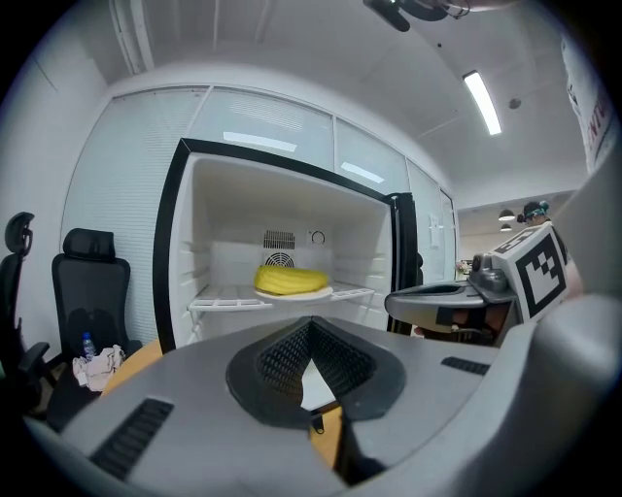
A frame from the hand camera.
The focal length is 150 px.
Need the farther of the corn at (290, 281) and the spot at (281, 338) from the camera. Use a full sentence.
Between the spot at (281, 338) and the corn at (290, 281), the one that lies farther from the camera is the corn at (290, 281).
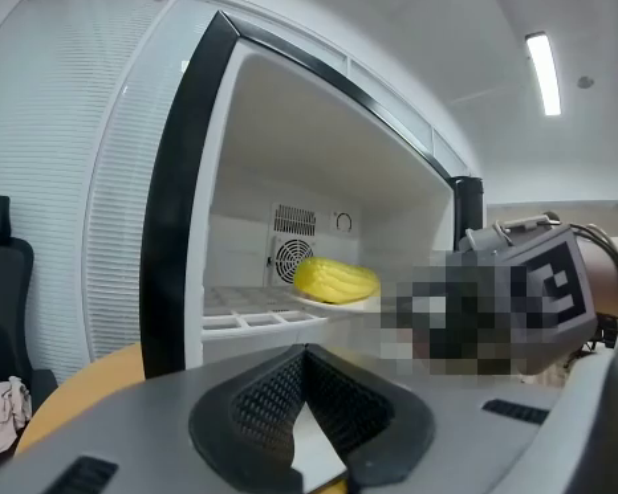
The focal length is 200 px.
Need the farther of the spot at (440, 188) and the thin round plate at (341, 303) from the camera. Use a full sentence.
Between the thin round plate at (341, 303) and the spot at (440, 188), the one that lies farther from the camera is the spot at (440, 188).
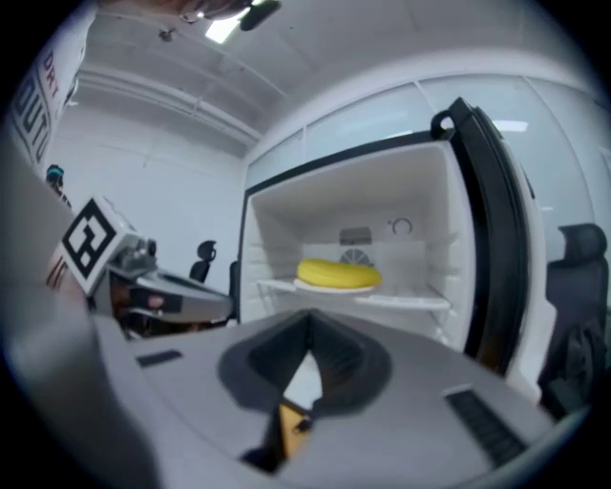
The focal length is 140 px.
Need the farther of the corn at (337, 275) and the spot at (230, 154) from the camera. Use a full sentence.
Between the spot at (230, 154) and the corn at (337, 275), the one that lies farther from the camera is the spot at (230, 154).
